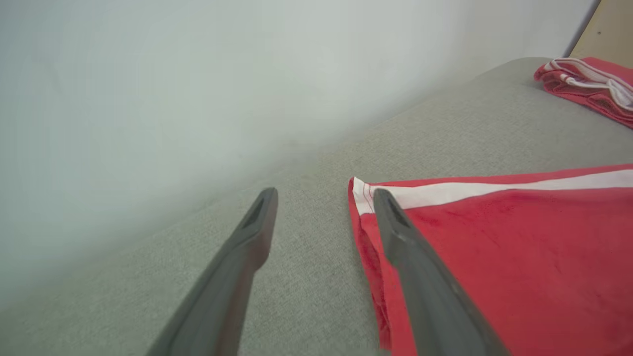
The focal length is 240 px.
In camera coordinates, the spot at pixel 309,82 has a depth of 400 mm.
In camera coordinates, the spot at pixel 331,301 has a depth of 175 mm.
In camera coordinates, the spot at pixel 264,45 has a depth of 328 mm.
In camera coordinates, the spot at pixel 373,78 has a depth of 473 mm.
